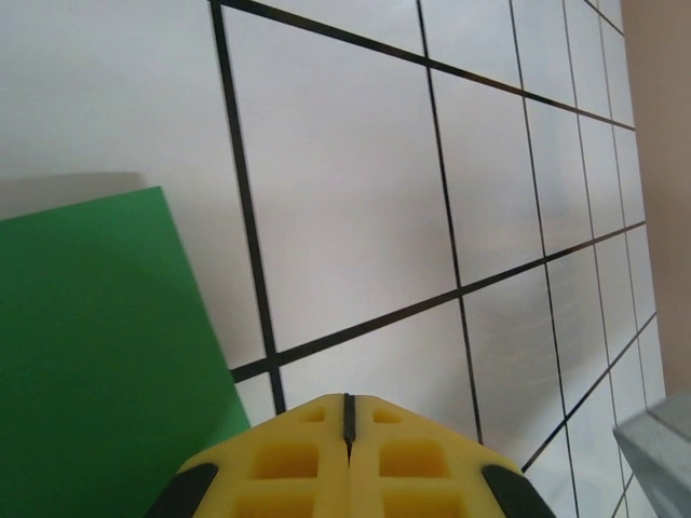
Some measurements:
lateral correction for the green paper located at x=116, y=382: 49 mm left
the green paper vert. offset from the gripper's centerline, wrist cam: 10 mm up
